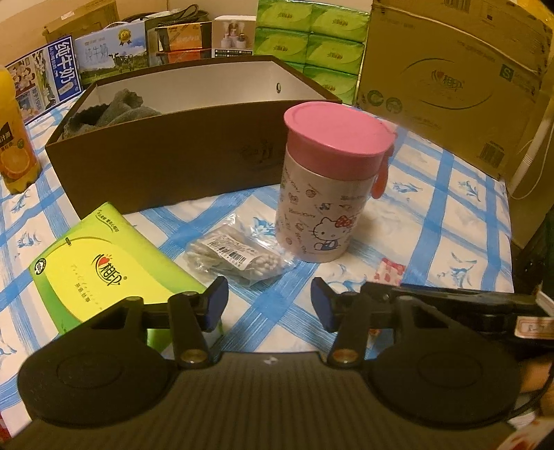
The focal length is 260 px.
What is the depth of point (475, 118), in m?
0.38
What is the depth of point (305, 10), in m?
0.45
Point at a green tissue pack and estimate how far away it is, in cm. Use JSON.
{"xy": [104, 267], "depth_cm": 14.6}
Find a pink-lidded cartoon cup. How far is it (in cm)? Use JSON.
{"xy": [329, 187], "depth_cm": 19.5}
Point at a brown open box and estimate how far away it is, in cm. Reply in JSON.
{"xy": [173, 156], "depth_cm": 25.4}
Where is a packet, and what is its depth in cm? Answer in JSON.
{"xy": [390, 270], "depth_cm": 25.5}
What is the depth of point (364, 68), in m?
0.49
